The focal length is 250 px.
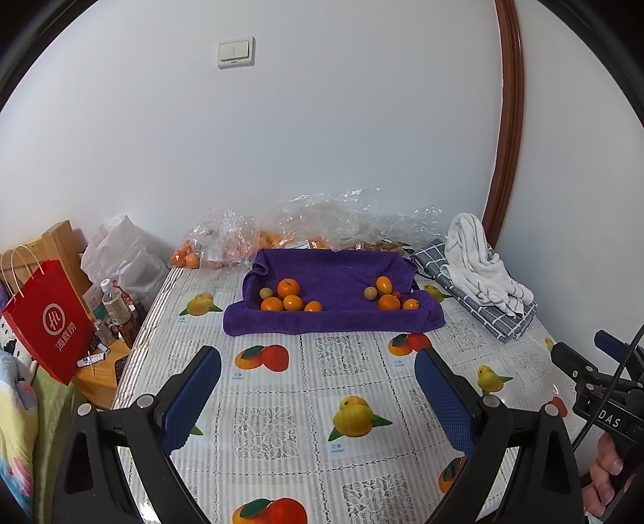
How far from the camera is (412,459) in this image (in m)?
0.232

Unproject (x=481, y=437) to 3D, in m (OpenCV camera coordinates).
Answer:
(0.048, 0.046, 0.049)

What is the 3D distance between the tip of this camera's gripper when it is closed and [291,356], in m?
0.255

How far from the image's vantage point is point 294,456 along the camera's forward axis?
24.0 centimetres

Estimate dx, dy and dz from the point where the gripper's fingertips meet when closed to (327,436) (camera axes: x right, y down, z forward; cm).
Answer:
(1.2, 16.0, 13.3)

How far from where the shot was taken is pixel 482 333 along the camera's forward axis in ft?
1.337

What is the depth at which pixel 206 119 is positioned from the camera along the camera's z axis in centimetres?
46.7

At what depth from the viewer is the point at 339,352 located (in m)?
0.379

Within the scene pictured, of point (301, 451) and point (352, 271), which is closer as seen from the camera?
point (301, 451)

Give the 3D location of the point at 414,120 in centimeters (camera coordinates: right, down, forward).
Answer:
(25.2, -41.6, 51.7)

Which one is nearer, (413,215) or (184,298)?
(184,298)

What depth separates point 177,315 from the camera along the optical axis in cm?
41.5

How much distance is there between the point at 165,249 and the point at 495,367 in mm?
882

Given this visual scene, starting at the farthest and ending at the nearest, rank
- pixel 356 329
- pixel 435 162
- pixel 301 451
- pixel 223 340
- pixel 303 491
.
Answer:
pixel 435 162, pixel 356 329, pixel 223 340, pixel 301 451, pixel 303 491

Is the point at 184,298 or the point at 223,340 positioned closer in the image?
the point at 223,340

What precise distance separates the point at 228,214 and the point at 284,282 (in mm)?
231

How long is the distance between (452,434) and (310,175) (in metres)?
0.613

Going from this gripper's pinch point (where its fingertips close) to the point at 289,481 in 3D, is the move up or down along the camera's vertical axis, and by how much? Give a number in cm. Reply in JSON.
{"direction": "down", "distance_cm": 19.5}

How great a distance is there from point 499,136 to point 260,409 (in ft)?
3.099

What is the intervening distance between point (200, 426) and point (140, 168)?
2.125 ft

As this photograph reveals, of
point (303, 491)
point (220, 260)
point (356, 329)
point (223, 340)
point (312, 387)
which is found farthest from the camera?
point (220, 260)

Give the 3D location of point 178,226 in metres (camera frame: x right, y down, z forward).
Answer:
(-0.401, -0.152, 0.618)

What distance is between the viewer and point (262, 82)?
1.429 ft

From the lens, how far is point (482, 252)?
46.1 centimetres

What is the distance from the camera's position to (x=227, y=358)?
13.78 inches

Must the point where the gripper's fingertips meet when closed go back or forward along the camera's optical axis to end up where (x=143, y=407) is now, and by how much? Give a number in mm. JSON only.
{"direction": "back", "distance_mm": 71}

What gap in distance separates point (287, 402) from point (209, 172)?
55.5 cm
